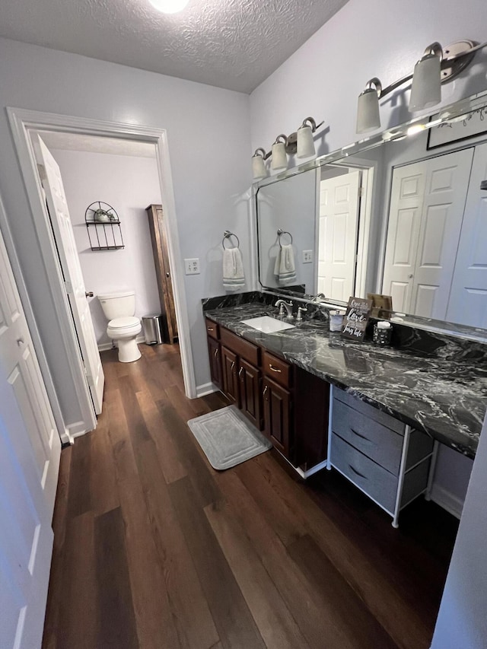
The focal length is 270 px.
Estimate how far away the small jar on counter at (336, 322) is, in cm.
170.7
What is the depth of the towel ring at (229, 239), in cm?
235.0
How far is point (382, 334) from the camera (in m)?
1.47
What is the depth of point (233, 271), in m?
2.33
